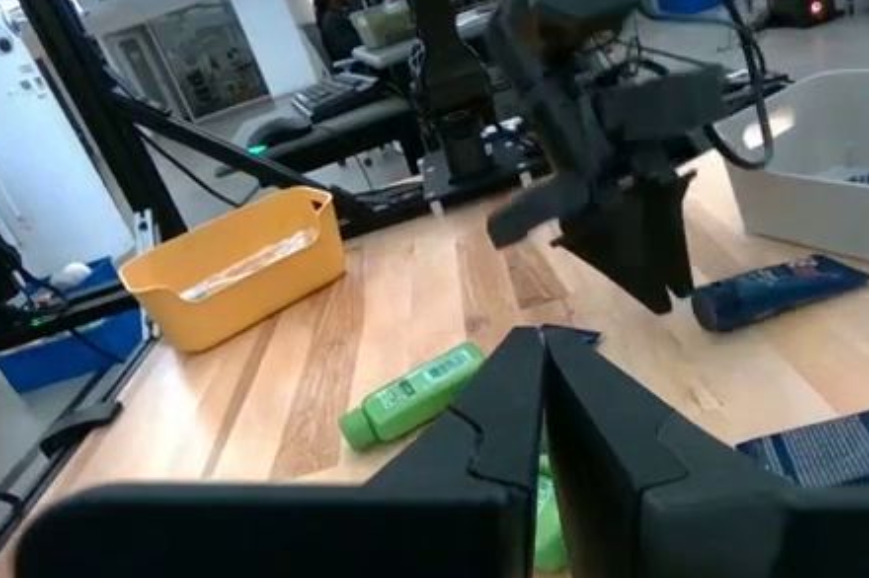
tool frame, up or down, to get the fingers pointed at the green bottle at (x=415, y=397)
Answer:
down
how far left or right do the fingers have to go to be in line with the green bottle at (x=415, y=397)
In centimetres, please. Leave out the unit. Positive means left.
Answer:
5.0
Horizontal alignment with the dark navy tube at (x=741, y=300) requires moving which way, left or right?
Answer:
right
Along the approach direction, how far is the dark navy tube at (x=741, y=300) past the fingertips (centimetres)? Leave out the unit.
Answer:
24.9
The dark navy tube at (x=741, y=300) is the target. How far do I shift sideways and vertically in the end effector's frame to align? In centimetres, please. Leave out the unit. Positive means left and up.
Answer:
(-14.5, -10.9)
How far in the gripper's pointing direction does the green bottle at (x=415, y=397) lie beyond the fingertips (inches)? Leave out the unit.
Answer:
9.2
